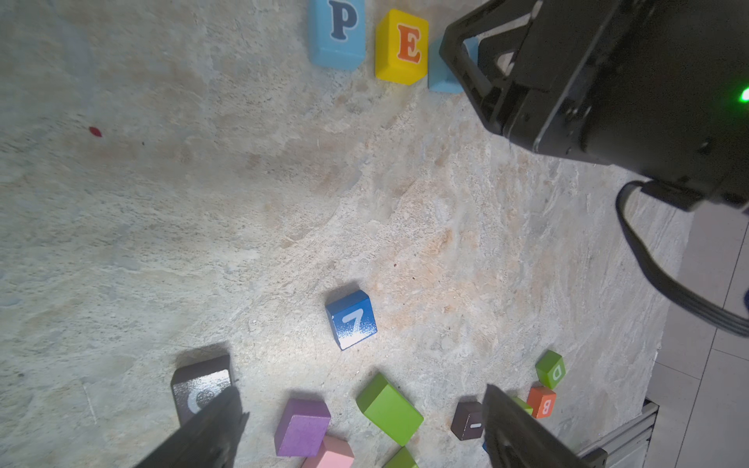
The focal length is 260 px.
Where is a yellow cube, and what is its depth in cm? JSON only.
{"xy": [402, 41], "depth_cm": 15.5}
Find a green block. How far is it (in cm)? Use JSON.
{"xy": [383, 405], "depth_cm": 20.4}
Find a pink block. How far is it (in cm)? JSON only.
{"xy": [336, 452], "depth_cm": 19.4}
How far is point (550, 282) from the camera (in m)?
0.296
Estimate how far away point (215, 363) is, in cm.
15.5
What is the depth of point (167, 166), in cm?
13.3
